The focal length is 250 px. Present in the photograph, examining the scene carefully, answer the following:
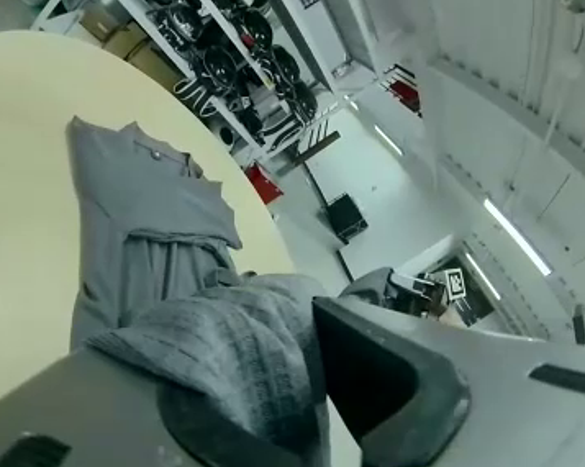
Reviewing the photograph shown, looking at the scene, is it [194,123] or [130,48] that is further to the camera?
[130,48]

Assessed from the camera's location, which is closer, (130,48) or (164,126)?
(164,126)

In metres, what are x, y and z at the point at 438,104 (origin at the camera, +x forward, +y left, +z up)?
(2.807, -2.053, 1.731)

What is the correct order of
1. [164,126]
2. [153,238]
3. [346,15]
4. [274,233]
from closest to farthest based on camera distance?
[153,238] < [164,126] < [274,233] < [346,15]

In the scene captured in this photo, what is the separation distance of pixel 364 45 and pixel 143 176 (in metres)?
2.010

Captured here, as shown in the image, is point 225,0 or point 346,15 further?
point 346,15

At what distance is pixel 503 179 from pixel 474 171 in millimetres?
689

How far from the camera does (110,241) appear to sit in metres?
0.299

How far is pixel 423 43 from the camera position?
1.979 meters

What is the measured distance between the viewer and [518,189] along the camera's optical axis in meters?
2.377

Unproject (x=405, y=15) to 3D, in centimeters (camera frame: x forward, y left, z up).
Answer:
(186.6, -124.0, 230.3)

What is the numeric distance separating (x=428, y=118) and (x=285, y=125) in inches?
99.08

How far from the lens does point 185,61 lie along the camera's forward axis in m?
1.293

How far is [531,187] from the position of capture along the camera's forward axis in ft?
6.906

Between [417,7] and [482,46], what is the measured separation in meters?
0.791

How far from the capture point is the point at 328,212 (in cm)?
551.7

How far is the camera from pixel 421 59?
2.176 m

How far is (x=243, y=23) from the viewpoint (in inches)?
49.51

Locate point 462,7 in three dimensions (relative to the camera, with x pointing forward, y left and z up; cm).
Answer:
(132.6, -153.5, 192.3)

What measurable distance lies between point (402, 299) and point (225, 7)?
175.1 centimetres

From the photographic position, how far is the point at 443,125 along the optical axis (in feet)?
10.469

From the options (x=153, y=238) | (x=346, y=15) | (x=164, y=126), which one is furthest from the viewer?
(x=346, y=15)

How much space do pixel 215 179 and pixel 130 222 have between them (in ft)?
1.367
